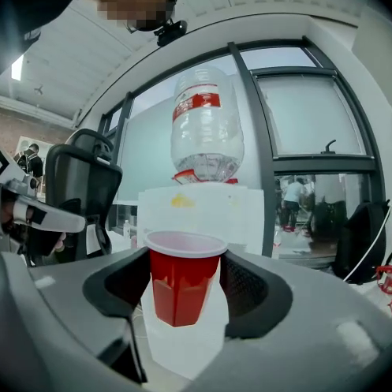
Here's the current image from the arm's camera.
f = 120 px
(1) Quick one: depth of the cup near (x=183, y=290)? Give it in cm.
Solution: 7.6 centimetres
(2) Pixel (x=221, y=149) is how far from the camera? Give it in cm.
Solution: 28.9 centimetres
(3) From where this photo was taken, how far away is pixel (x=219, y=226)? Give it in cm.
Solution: 20.4 centimetres
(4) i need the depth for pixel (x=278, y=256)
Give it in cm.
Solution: 65.9 centimetres
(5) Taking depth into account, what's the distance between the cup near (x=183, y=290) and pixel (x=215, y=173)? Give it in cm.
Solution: 27.8 centimetres
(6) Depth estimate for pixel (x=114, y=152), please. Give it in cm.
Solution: 128.4 centimetres
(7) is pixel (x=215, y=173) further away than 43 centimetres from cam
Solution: nope
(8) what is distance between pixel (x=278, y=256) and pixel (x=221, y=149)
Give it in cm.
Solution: 79.0 centimetres
